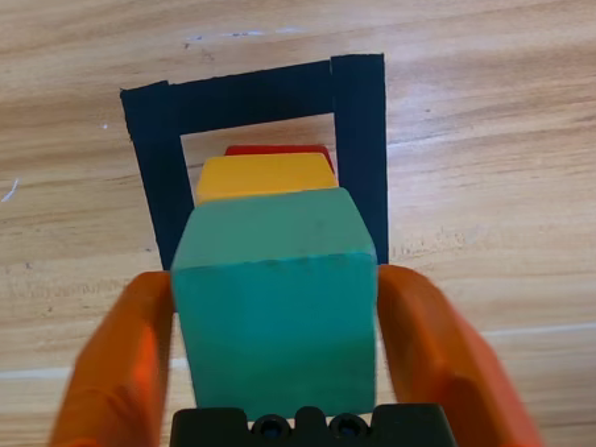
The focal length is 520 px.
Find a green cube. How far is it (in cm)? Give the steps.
Pixel: (274, 270)
Edges: (179, 314), (375, 298)
Span in pixels = sqrt((375 - 179)**2 + (314 - 298)**2) = 197 px
Physical span ~ 4.1 cm
Distance from the camera = focal length * physical span / span in pixels = 520 * 4.1 / 197 = 10.8 cm
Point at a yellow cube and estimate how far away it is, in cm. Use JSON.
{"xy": [231, 176], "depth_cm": 15.6}
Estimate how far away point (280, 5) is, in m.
0.188
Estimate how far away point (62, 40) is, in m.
0.198
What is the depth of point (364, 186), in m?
0.216
